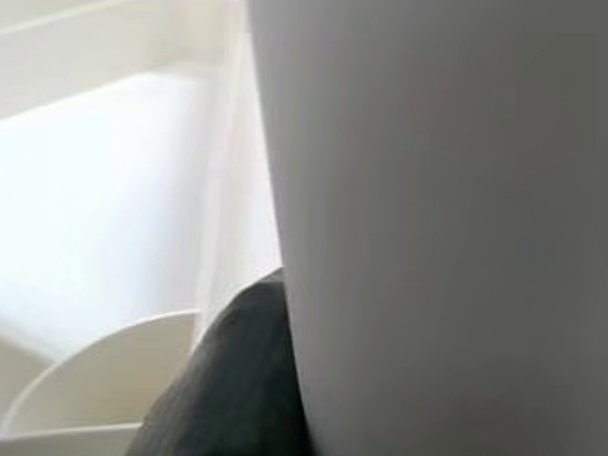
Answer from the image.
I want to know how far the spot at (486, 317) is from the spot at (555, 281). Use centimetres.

0.6cm

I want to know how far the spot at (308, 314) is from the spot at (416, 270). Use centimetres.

1.1cm

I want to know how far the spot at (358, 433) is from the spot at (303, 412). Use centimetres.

0.7cm

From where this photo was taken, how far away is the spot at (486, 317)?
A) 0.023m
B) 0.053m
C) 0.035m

B

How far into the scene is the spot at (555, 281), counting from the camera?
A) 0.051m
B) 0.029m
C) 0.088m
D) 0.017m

A

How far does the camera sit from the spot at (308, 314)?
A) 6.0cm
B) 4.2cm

A

